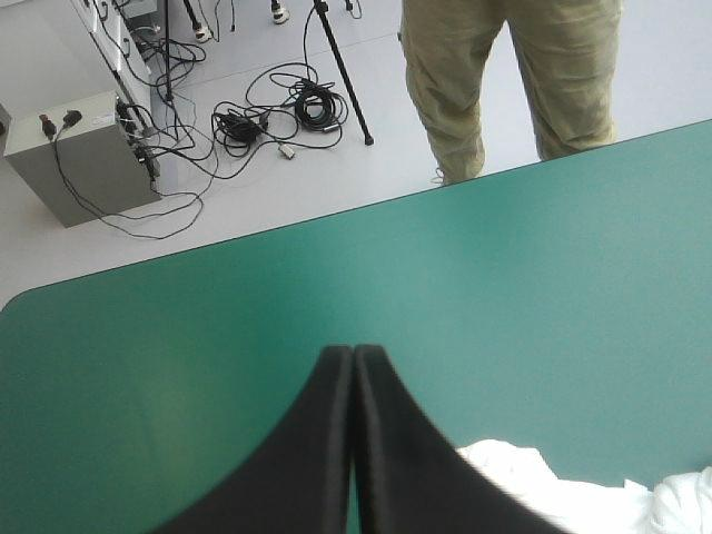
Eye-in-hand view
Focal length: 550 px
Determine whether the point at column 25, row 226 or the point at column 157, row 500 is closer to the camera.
The point at column 157, row 500

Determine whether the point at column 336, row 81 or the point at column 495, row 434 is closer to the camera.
The point at column 495, row 434

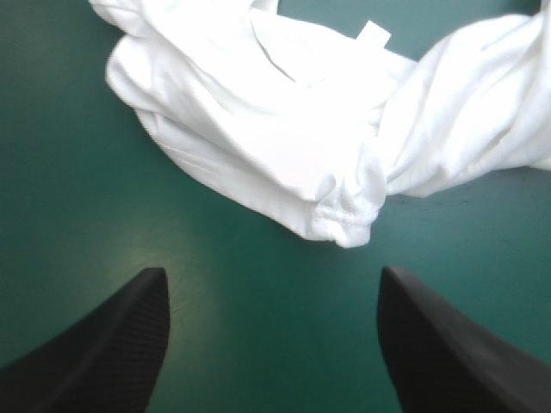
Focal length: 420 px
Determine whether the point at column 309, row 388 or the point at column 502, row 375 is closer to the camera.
The point at column 502, row 375

